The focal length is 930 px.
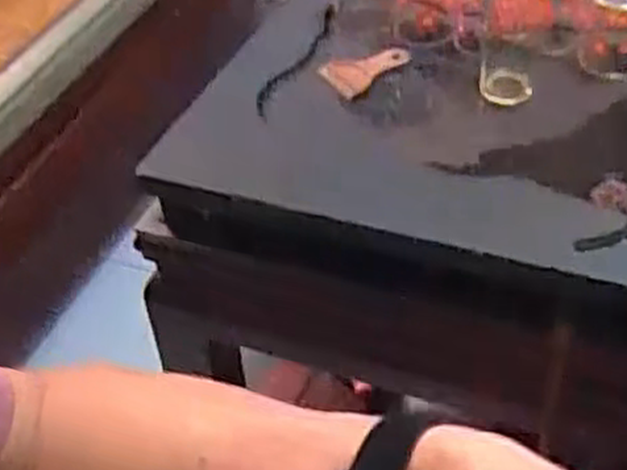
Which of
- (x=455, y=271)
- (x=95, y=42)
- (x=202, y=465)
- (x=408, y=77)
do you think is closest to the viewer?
(x=202, y=465)

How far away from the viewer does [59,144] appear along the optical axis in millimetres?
1359

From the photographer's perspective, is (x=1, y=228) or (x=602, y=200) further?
(x=1, y=228)

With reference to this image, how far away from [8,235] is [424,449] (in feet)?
4.074

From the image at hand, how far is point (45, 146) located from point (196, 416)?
1105 millimetres

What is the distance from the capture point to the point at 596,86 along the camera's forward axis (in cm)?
74.3

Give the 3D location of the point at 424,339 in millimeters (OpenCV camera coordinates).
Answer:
(81, 76, 674)

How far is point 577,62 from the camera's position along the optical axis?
753mm

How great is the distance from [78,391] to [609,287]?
35.1 centimetres

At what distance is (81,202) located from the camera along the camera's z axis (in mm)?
1338

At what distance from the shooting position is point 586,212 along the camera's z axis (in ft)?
2.062

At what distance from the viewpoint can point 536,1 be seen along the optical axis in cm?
75.2

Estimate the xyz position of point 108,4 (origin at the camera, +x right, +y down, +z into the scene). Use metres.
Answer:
(-0.281, -0.315, 1.288)

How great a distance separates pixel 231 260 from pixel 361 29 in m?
0.256

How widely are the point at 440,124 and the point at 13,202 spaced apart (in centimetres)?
87.7

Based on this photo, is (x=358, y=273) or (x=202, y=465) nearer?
(x=202, y=465)

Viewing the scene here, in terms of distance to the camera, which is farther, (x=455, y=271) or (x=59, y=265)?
(x=59, y=265)

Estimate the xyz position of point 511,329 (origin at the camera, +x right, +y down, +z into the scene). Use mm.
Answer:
(135, 65, 631)

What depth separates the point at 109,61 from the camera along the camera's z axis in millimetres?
1302

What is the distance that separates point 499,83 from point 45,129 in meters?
0.841

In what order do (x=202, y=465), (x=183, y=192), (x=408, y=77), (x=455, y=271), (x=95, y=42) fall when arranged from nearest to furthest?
(x=202, y=465)
(x=455, y=271)
(x=183, y=192)
(x=408, y=77)
(x=95, y=42)

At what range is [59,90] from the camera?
1398mm

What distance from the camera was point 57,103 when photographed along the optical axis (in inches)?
53.86
